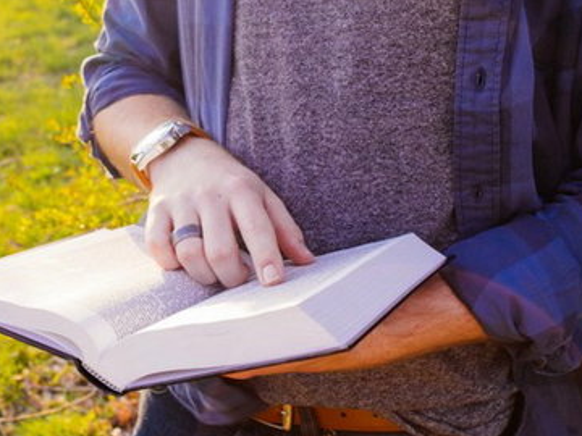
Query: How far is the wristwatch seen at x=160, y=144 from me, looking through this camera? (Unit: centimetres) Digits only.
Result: 55.9
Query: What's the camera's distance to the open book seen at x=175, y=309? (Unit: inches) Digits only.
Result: 18.0
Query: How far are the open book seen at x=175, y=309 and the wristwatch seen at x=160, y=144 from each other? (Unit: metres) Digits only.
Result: 0.147
